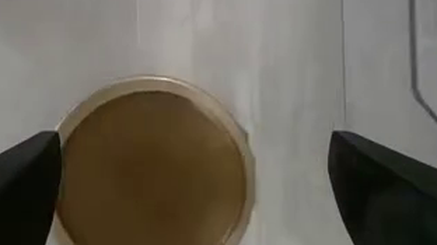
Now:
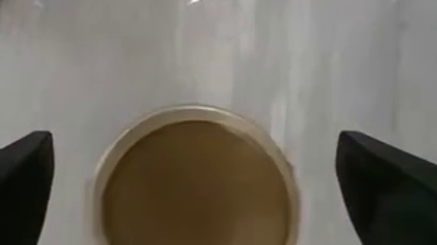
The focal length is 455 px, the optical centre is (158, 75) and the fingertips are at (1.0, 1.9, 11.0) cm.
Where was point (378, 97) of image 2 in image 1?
[327, 60]
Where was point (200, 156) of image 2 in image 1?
[153, 128]
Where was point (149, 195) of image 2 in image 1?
[101, 170]
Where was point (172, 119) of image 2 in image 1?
[124, 91]
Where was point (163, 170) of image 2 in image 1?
[116, 143]
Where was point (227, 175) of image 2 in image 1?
[177, 144]
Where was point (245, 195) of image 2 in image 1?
[201, 165]
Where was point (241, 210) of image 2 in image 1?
[197, 180]
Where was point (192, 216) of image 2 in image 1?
[146, 189]
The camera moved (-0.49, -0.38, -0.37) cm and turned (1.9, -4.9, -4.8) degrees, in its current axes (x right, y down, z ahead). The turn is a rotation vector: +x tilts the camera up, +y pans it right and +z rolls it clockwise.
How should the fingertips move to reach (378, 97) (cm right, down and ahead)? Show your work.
Match in image 1: (327, 60)
Lens distortion: small
Corrected for the turn = (327, 60) rotated by (-1.9, 4.9, 4.8) degrees = (373, 91)
Disparity in y = 91 - 97 = -6 px, too small to triangulate
Estimated depth ~ 23.7 cm
Right of the camera = (x - centre x) * depth / focal length = (378 - 158) * 23.7 / 455 = 11.5 cm
Down from the camera = (y - centre y) * depth / focal length = (97 - 75) * 23.7 / 455 = 1.1 cm
Offset = (right, down, depth) - fingertips = (11.5, 1.1, 23.7) - (1.0, 1.9, 11.0) = (10.5, -0.8, 12.7) cm
Would closing now pinch that exact spot? no
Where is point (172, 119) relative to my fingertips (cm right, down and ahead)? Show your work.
Match in image 1: (124, 91)
Lens distortion: small
Corrected for the turn = (124, 91) rotated by (-1.9, 4.9, 4.8) degrees = (161, 105)
Disparity in y = 105 - 119 = -14 px
Pixels from centre = 105 - 75 = 30 px
Depth = (focal length * move down - pixels from centre * move ahead) / disparity = (455 * (-0.38) - 30 * (-0.37)) / (-14) = (-172.9 - (-11.1)) / (-14) = -161.8 / (-14) = 11.6 cm
Right of the camera = (x - centre x) * depth / focal length = (172 - 158) * 11.6 / 455 = 0.4 cm
Down from the camera = (y - centre y) * depth / focal length = (119 - 75) * 11.6 / 455 = 1.1 cm
Offset = (right, down, depth) - fingertips = (0.4, 1.1, 11.6) - (1.0, 1.9, 11.0) = (-0.6, -0.8, 0.6) cm
Would closing now pinch that exact spot? maybe
